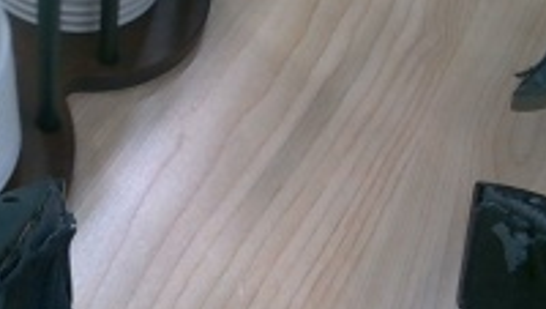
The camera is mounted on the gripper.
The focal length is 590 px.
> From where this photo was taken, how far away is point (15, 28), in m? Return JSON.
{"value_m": 0.221}
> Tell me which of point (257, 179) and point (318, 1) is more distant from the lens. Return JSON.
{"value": "point (318, 1)"}
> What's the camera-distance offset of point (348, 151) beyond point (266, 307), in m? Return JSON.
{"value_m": 0.048}
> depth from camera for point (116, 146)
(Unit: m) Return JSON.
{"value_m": 0.220}
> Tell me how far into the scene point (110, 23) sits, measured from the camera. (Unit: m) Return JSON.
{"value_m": 0.208}
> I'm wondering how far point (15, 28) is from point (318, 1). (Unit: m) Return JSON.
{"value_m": 0.143}
